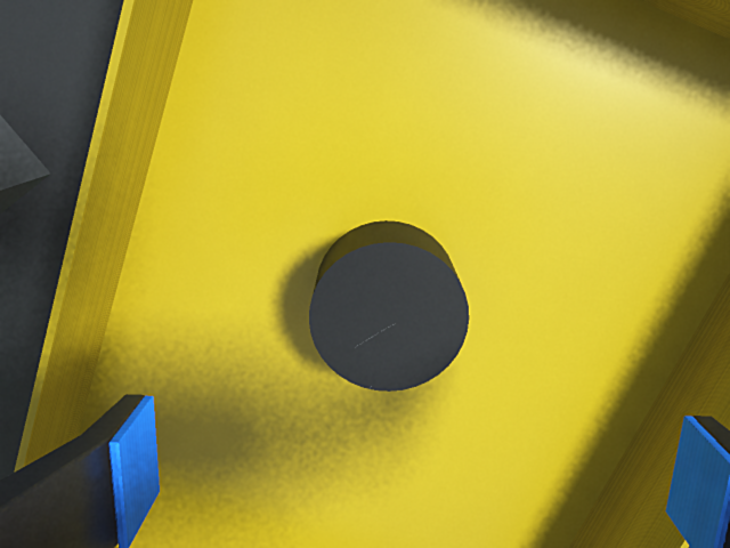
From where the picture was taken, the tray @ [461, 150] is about 19.5 centimetres away.
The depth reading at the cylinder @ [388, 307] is 18.3 centimetres.
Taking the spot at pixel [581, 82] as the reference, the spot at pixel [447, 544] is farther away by 5.3 centimetres.
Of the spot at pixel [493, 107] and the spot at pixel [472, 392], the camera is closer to the spot at pixel [493, 107].
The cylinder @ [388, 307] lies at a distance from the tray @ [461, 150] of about 5.5 centimetres.
